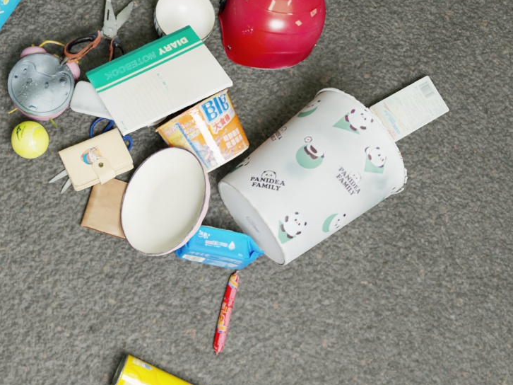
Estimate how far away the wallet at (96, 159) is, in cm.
115.9
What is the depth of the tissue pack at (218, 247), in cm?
114.5
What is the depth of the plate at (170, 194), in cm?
110.4
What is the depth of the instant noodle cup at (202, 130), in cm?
116.1
